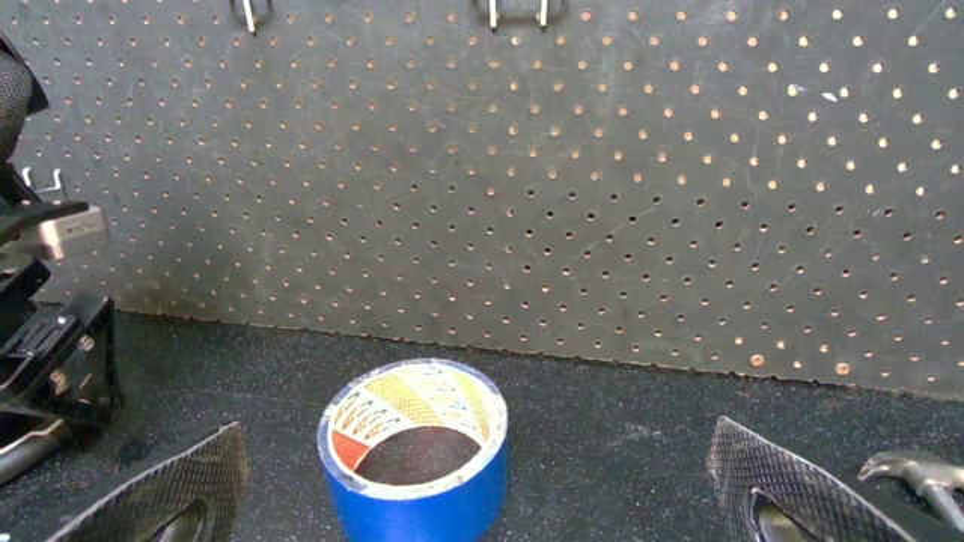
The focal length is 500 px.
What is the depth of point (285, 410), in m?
0.314
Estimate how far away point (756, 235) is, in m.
0.293
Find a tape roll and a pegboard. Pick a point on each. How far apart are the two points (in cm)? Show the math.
Tape roll: pixel (413, 443), depth: about 28.9 cm
Pegboard: pixel (643, 185), depth: about 29.6 cm
Gap in the image plane: about 20.5 cm
Depth gap = 29.6 - 28.9 = 0.7 cm
Total distance = sqrt(gap in the image plane^2 + depth gap^2) = sqrt(20.5^2 + 0.7^2) = 20.5 cm
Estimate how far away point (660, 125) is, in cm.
28.1
